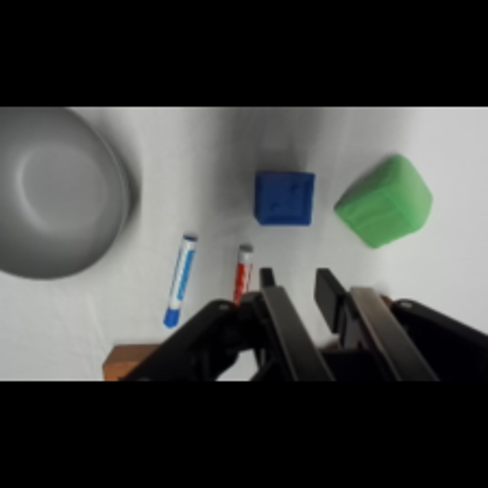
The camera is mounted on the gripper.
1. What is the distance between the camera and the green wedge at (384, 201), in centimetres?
Roughly 30 centimetres.
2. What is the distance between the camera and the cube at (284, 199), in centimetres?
Roughly 28 centimetres.
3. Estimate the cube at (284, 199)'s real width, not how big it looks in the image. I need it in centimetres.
That'd be about 6 centimetres.
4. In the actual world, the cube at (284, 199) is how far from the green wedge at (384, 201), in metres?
Just about 0.12 metres.
